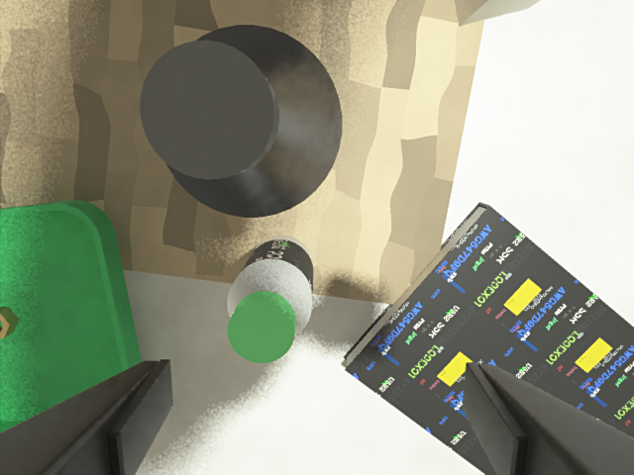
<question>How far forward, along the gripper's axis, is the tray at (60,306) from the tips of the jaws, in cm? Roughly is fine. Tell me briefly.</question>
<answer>Looking down the gripper's axis, the fingertips are behind the tray at (60,306) by 20 centimeters.</answer>
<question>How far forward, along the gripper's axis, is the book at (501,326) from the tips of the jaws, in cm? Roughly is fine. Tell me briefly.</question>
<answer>Looking down the gripper's axis, the fingertips are behind the book at (501,326) by 19 centimeters.</answer>
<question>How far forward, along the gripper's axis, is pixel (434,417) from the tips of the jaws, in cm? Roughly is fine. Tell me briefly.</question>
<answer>Looking down the gripper's axis, the fingertips are behind pixel (434,417) by 19 centimeters.</answer>
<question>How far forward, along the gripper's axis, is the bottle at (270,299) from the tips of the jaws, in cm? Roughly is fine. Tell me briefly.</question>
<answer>Looking down the gripper's axis, the fingertips are behind the bottle at (270,299) by 10 centimeters.</answer>
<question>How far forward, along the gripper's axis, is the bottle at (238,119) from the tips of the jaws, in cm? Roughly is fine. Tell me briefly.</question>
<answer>Looking down the gripper's axis, the fingertips are behind the bottle at (238,119) by 1 centimeter.</answer>
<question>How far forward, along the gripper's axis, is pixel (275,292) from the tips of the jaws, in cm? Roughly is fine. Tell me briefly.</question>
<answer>Looking down the gripper's axis, the fingertips are behind pixel (275,292) by 11 centimeters.</answer>
